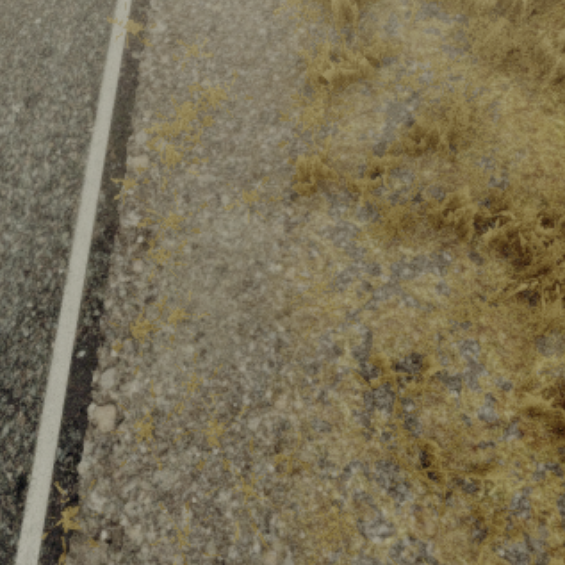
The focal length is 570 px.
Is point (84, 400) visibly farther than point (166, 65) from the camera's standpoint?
No

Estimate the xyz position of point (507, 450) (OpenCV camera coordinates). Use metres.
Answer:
(1.43, 1.04, 4.22)

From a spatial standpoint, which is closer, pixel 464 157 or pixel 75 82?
pixel 464 157

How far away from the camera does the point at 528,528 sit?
13.4ft

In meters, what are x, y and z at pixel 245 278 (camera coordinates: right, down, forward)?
(-0.34, -0.06, 4.83)

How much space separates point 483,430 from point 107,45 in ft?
16.3

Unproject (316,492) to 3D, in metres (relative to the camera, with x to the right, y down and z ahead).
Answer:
(0.19, 1.40, 4.30)

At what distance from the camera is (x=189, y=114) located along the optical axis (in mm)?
5294

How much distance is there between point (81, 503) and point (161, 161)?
2.92 m

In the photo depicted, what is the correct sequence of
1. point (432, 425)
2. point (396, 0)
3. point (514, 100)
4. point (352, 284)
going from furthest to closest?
1. point (396, 0)
2. point (514, 100)
3. point (352, 284)
4. point (432, 425)

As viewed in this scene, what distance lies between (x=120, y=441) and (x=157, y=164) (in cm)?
247

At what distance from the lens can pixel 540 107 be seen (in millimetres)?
4999

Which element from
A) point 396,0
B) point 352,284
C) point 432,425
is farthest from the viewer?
point 396,0

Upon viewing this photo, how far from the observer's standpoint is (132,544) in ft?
14.4

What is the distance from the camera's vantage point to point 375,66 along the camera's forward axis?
17.2 ft

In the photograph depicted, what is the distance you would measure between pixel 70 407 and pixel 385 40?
4.32 meters

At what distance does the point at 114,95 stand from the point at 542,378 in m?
4.44

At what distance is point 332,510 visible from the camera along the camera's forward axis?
167 inches

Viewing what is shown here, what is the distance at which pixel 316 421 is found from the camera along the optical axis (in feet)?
14.5

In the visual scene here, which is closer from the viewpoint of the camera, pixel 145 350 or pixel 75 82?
pixel 145 350

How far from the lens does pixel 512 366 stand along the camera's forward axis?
437cm

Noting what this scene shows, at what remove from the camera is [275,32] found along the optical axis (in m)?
5.55

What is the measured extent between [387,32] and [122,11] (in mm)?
2894
